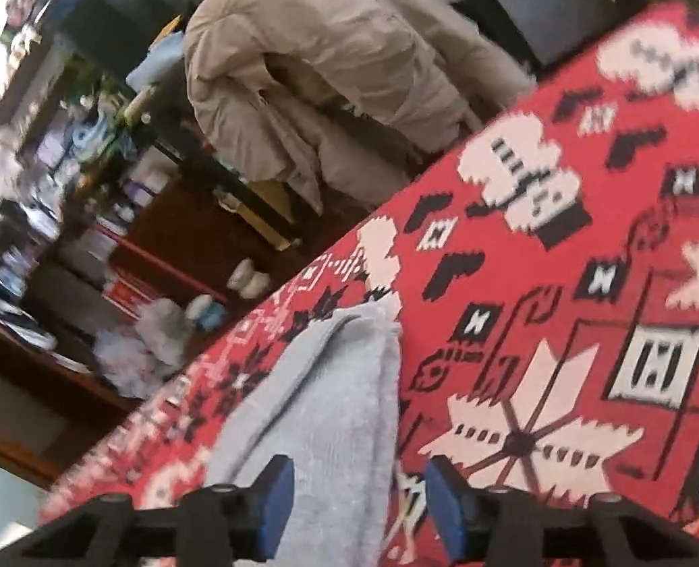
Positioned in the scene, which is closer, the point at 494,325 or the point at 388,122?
the point at 494,325

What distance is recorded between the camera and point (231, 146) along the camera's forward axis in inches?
39.93

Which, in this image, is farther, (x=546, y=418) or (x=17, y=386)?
(x=17, y=386)

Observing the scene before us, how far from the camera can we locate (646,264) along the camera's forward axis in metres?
0.193

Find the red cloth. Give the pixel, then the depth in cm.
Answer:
(681, 306), 16.9 cm

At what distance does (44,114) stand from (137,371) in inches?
47.42

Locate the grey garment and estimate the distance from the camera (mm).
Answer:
[324, 414], 233 mm

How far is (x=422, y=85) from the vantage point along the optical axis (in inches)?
34.77

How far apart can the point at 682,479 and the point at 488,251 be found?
0.168m

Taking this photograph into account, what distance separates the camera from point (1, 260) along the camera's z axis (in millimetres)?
1953

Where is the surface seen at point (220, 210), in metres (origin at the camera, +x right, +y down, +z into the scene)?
(-0.454, -0.265, 1.735)

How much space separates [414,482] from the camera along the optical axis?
0.215 m

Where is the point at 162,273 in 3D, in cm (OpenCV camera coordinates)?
(-72.0, -5.1, 185.3)

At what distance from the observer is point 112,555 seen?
0.061 meters

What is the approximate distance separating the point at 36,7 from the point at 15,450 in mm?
1709

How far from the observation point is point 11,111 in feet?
5.694

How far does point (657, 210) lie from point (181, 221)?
5.618 feet

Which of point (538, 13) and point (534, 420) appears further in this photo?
point (538, 13)

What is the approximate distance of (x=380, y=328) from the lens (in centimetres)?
26.5
